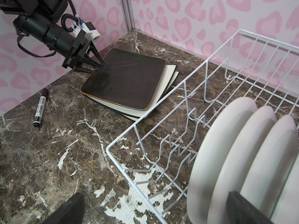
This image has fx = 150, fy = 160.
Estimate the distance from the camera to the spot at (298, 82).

39.1cm

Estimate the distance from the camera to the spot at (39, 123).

42.6cm

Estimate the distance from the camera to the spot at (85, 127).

41.2cm

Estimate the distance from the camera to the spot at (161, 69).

44.9cm

